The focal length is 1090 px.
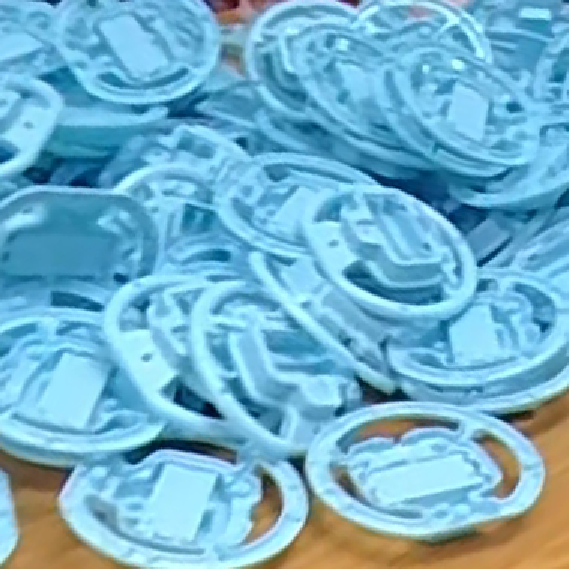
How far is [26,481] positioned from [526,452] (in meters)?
0.240

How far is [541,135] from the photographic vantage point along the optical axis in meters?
0.704

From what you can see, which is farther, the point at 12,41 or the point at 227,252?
the point at 12,41

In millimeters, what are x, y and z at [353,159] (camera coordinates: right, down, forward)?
(43, -78, 686)

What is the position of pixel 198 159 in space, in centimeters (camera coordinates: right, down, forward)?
(-5.3, -7.8, 69.1)

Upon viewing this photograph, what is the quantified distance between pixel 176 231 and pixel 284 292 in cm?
9.7

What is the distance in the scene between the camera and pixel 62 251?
0.586 metres

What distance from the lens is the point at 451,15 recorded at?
774mm

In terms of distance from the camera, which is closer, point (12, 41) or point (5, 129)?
point (5, 129)

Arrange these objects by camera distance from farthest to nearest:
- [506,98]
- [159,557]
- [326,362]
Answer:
[506,98], [326,362], [159,557]

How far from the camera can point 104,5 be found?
2.503ft

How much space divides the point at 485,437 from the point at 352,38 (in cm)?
31.5

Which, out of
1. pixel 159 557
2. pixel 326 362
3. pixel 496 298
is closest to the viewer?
pixel 159 557

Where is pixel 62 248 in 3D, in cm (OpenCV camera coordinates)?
(-11.8, -1.9, 58.5)

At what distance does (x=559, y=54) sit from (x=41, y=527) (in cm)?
49.3

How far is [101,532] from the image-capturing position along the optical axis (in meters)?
0.446

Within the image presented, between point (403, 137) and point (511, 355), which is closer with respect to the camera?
point (511, 355)

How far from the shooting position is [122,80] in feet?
2.312

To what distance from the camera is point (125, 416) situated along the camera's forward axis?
1.700 ft

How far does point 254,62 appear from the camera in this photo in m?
0.799

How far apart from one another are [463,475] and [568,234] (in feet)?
0.646

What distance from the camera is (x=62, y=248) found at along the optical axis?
585 mm

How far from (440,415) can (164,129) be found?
26.7 centimetres
